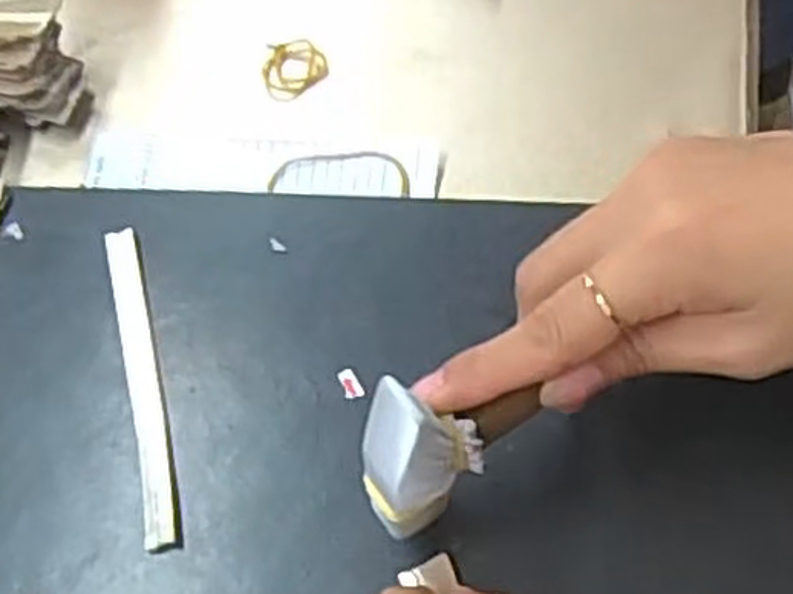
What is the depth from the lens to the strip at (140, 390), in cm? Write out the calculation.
Opposite edges: (123, 229), (166, 552)
Actual span across the line of sight ≈ 11.5 cm
Span in the image = √((166 − 123)² + (552 − 229)²) = 326 px
Focal length ≈ 1050 px
Distance from the camera = focal length × actual span ÷ span in the image = 1050 × 11.5 ÷ 326 = 37.0 cm
